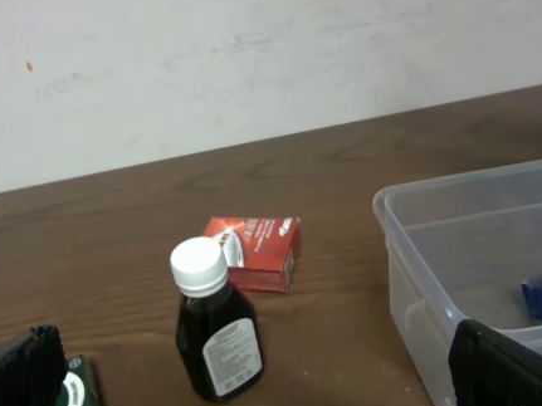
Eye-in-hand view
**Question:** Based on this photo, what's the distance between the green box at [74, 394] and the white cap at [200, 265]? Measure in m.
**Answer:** 0.131 m.

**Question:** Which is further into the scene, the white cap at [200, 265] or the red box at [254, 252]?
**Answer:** The red box.

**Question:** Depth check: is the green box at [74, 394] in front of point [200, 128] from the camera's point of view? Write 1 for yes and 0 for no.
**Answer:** 1

